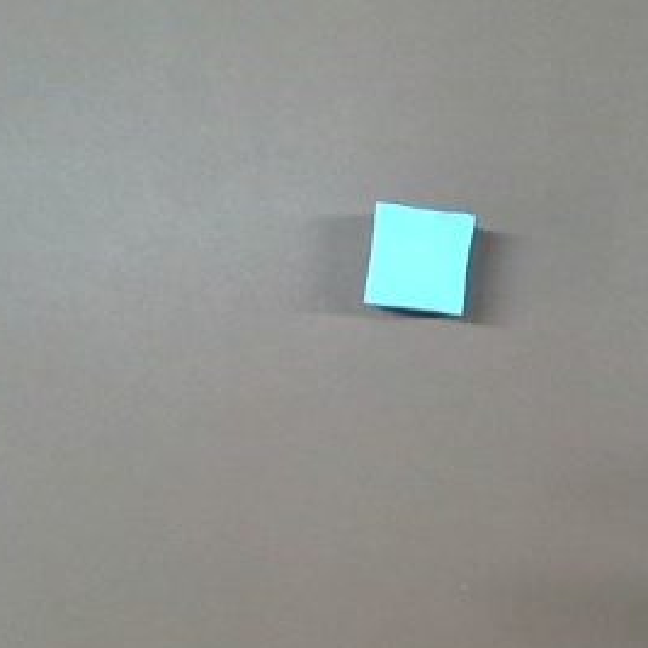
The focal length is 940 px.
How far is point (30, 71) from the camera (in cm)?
60.8
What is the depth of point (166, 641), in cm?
65.2
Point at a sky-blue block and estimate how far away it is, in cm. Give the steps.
Position in the image: (421, 253)
Endpoints: (413, 308), (425, 209)
Apparent size = sqrt((425 - 413)^2 + (308 - 209)^2) = 100 px
Real size: about 5.7 cm
Depth = focal length * real size / apparent size = 940 * 5.7 / 100 = 53.6 cm
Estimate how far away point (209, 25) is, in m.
0.60
